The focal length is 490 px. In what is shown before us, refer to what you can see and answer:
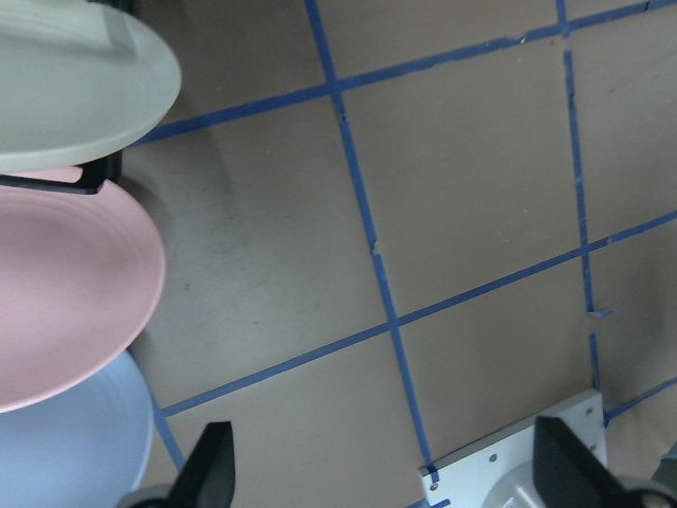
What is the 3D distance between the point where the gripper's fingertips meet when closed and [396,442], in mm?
416

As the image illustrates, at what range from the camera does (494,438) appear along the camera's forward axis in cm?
58.0

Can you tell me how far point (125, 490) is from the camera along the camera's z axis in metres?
0.365

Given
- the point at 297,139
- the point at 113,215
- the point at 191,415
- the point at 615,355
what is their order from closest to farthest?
the point at 113,215
the point at 297,139
the point at 191,415
the point at 615,355

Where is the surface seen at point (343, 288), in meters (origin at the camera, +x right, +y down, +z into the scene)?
(0.002, 0.031, 0.475)

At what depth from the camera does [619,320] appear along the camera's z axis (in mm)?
601

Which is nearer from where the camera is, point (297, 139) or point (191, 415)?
point (297, 139)

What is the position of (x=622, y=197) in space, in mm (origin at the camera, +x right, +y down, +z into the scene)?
(316, -66, 552)

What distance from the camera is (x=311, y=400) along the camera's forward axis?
498mm

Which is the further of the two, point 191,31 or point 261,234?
point 261,234

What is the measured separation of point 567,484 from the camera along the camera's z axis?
4.87 inches

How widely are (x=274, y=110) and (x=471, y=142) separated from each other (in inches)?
7.61

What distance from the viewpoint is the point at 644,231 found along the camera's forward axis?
576 mm

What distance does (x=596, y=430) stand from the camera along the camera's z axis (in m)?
0.623

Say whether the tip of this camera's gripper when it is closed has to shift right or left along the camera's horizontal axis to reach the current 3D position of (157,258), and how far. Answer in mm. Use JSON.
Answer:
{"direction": "left", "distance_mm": 138}

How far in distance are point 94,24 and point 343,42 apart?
19.2 centimetres

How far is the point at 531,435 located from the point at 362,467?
0.699 ft

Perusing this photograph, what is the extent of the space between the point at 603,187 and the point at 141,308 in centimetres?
48.7

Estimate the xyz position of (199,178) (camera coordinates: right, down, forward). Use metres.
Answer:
(-0.118, -0.065, 0.408)

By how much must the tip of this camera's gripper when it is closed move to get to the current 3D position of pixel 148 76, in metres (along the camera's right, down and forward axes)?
(-0.131, -0.168, 0.142)

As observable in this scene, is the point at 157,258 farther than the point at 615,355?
No

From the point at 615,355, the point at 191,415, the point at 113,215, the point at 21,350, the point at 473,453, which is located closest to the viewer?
the point at 21,350

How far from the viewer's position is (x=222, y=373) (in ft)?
1.509

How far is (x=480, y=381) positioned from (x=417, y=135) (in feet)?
0.947

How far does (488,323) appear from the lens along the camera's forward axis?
1.775ft

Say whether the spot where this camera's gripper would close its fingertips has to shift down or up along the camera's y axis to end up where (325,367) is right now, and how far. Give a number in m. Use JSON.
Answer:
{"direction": "down", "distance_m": 0.055}

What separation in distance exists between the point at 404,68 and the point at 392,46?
0.021 metres
